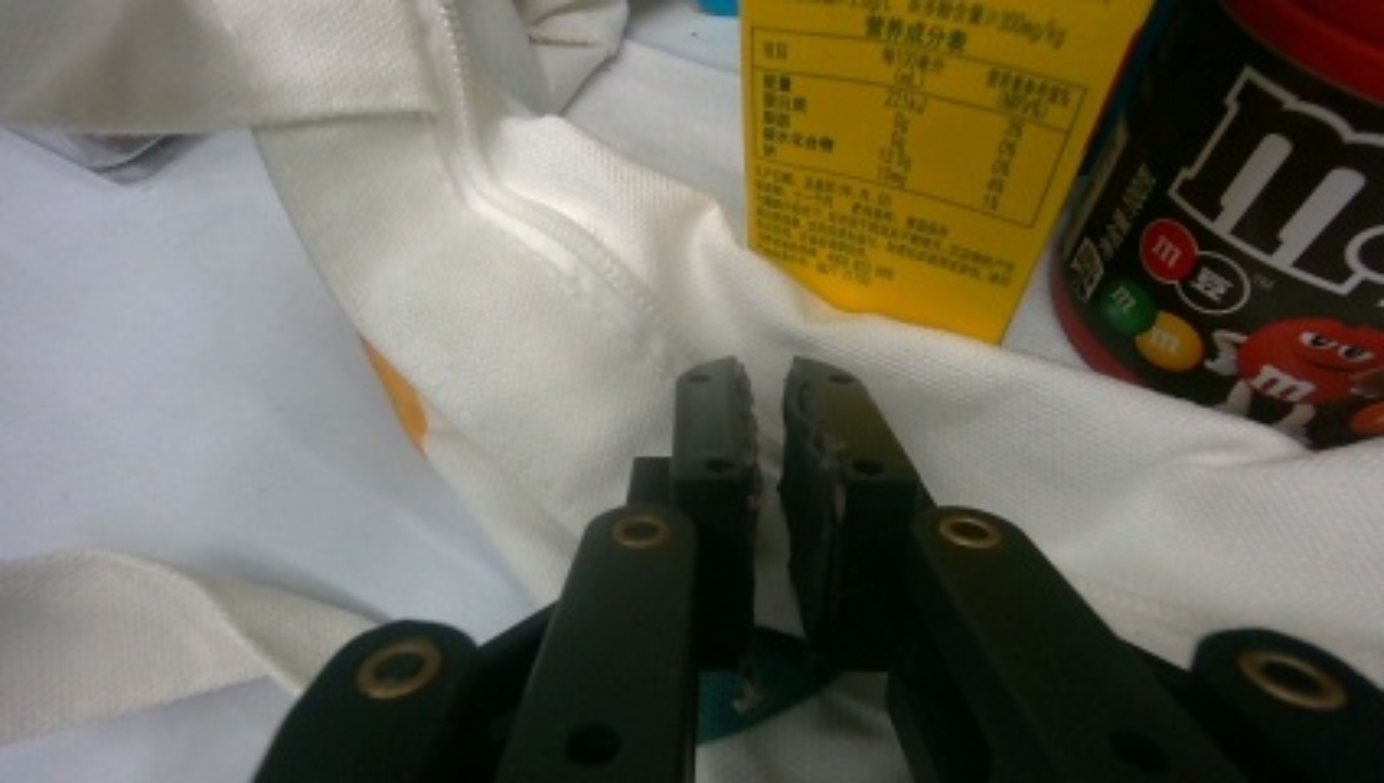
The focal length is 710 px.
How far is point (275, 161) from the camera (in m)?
0.10
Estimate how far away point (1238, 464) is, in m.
0.09
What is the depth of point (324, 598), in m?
0.11
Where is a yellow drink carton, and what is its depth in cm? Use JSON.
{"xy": [938, 148], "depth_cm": 8.5}
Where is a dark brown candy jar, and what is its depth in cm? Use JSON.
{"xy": [1255, 230], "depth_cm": 8.8}
